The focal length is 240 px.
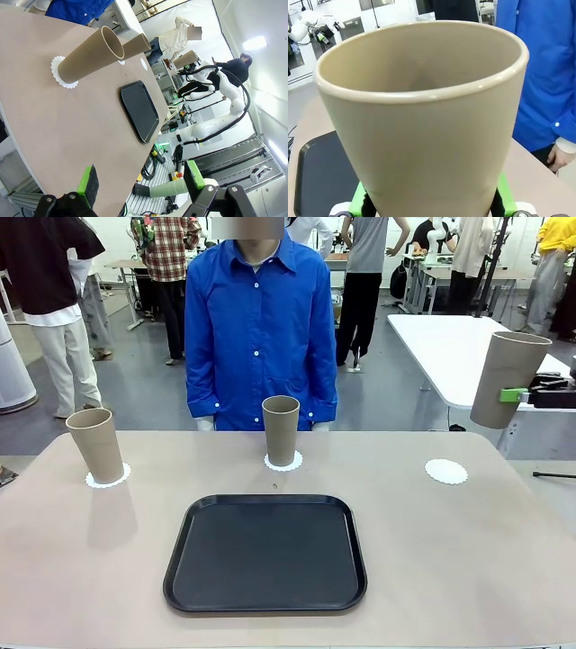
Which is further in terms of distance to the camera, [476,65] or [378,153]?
[476,65]

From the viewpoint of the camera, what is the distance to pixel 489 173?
8.6cm

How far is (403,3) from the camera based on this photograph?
14.385ft

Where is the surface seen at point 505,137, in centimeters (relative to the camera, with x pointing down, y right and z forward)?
(1.0, 2.5, 8.0)

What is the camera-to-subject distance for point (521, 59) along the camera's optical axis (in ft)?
0.238

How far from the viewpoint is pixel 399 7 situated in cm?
437.5

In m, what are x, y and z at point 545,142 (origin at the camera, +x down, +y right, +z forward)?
(0.105, 0.362, 0.719)

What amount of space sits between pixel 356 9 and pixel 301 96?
1.771 metres

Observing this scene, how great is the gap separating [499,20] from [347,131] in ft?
2.536

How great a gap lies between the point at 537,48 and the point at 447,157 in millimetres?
650

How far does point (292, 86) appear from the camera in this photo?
375.3cm

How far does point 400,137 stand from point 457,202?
0.040m

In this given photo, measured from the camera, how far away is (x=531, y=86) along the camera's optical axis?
68.0 cm

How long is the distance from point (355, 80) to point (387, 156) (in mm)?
49

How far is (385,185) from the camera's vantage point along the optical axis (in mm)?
83

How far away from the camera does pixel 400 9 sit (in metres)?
4.400

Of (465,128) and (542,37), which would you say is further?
(542,37)

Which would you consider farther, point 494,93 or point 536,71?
point 536,71

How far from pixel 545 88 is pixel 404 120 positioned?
2.274ft

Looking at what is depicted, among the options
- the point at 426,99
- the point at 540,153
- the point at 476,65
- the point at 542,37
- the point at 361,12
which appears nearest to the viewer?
the point at 426,99

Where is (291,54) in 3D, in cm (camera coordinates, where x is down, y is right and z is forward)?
(-87.6, -225.3, 343.2)

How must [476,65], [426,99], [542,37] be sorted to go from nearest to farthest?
[426,99] → [476,65] → [542,37]

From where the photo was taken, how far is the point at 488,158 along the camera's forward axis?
0.079m
